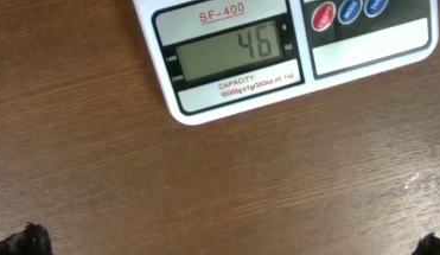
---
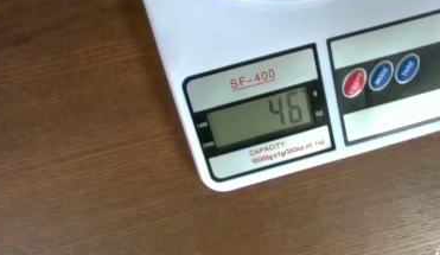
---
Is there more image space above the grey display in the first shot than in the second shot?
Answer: No
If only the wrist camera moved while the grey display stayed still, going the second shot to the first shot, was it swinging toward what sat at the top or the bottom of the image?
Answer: The bottom
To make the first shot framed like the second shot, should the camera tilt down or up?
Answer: Up
